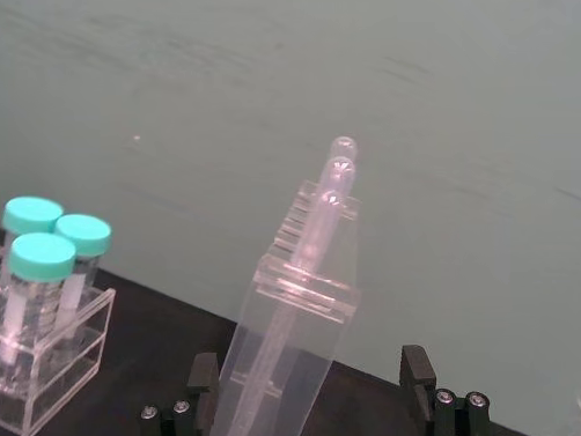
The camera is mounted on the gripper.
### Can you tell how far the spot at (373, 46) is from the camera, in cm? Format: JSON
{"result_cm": 60.4}

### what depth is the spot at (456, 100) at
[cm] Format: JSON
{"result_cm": 60.4}

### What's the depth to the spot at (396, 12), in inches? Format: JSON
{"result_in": 23.1}

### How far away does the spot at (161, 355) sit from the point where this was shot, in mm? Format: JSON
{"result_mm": 392}

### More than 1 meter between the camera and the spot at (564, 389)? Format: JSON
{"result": false}

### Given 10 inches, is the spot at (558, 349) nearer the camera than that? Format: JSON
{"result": false}

